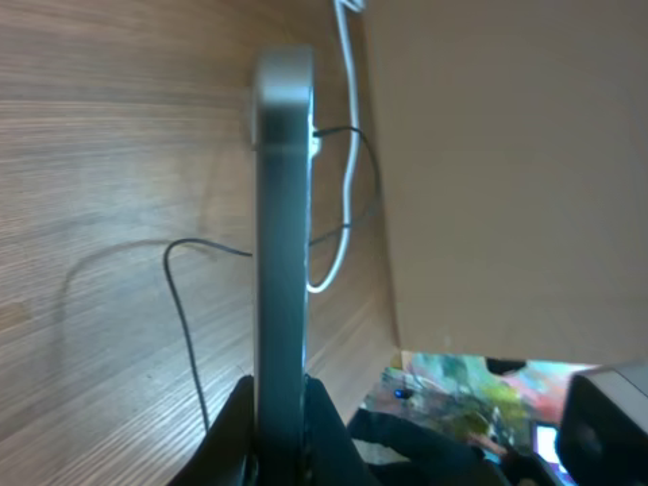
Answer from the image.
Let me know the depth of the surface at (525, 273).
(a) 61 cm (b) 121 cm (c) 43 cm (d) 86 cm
(d)
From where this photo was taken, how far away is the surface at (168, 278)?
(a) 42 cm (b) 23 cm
(a)
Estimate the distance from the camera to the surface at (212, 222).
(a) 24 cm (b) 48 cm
(b)
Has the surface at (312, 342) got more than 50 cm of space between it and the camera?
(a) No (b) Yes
(b)
